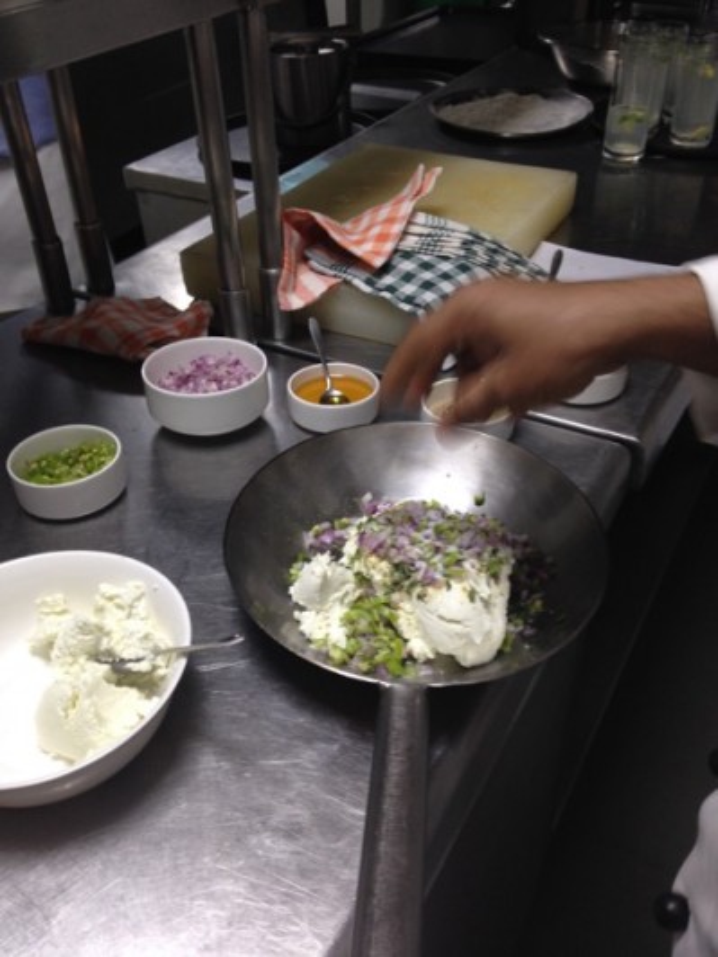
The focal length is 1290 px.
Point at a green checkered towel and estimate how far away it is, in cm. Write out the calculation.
Position in the image: (427, 263)
Edge pixels: (314, 268), (544, 270)
Apparent size = √((544 - 314)² + (270 - 268)²) = 230 px
Actual size ≈ 25.2 cm
Distance = focal length · actual size / apparent size = 1290 · 25.2 / 230 = 141.3 cm
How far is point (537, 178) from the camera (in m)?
1.651
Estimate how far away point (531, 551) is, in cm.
112.1
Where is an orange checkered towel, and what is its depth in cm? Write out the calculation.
Position in the image: (121, 326)
Edge pixels: (22, 335), (209, 319)
Apparent size = √((209 - 22)² + (335 - 319)²) = 188 px
Actual size ≈ 20.4 cm
Distance = focal length · actual size / apparent size = 1290 · 20.4 / 188 = 140.0 cm
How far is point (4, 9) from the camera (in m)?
0.960
